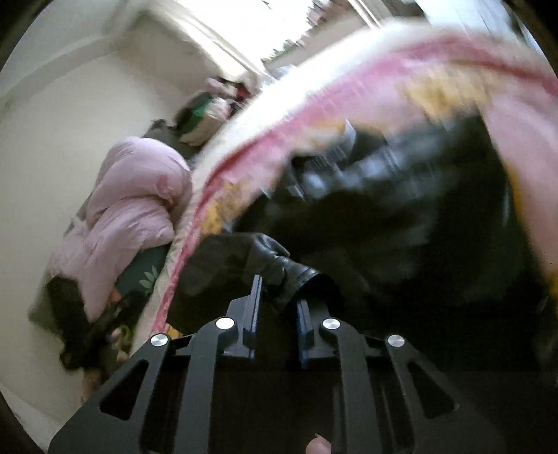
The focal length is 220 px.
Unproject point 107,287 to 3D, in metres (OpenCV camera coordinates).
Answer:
(-0.604, 0.208, 0.562)

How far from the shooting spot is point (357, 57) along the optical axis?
1.977 feet

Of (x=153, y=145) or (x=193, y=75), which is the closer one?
(x=153, y=145)

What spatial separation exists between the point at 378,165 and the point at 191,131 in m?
2.050

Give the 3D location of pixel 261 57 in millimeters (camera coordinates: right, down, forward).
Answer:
(-202, -2179, 2079)

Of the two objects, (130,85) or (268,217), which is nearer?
(268,217)

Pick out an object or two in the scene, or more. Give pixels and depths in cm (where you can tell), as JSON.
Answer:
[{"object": "cuff", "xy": [279, 269]}, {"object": "green leaf-pattern sheet", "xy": [146, 276], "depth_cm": 65.8}, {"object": "pale pink duvet", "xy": [136, 210], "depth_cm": 67.3}]

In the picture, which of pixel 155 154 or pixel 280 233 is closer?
pixel 280 233

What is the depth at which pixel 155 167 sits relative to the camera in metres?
0.744

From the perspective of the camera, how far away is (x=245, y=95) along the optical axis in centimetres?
200.6

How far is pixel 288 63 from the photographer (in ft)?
6.622

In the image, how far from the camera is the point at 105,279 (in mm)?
552

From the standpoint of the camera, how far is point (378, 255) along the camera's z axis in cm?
16.7

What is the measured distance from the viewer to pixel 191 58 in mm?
1956

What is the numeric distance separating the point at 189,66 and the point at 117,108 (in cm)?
112.7

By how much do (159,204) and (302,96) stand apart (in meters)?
0.722

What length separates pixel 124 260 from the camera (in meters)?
0.608

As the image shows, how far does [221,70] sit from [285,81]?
1301 millimetres
